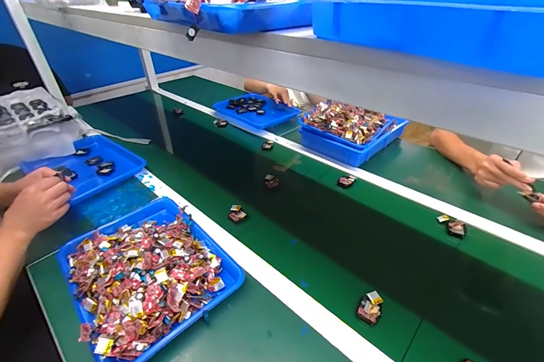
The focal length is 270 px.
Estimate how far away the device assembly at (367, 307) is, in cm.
47.5
